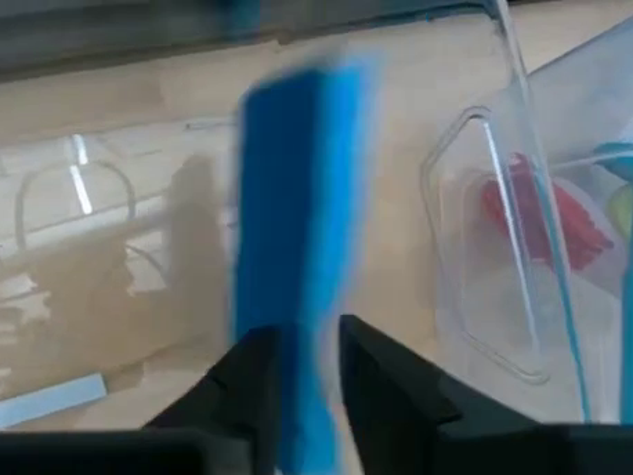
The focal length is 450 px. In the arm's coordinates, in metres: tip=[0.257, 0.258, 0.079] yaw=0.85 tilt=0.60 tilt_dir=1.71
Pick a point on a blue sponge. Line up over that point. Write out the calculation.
Blue sponge: at (295, 249)
Going straight down, the gripper lands at: (208, 315)
Error right in the image: about -0.009 m (as if seen from straight overhead; perspective puts the point's pixel right of the landing spot)
Error up in the image: about 0.019 m
Image right, in the arm's axes = (cos(yaw), sin(yaw)) = (cos(0.85), sin(0.85)) = (0.660, 0.751)
Image up, in the arm's axes = (-sin(yaw), cos(yaw)) = (-0.751, 0.660)
Move = error right * image right + error up * image up = -0.009 * (0.660, 0.751) + 0.019 * (-0.751, 0.660) = (-0.020, 0.006) m
Goal = tip + move = (0.257, 0.258) + (-0.020, 0.006) = (0.237, 0.264) m
Length of the move = sqrt((-0.020)^2 + 0.006^2) = 0.021 m
Lined up before the move (within 0.02 m)? 0.021 >= 0.02, so no
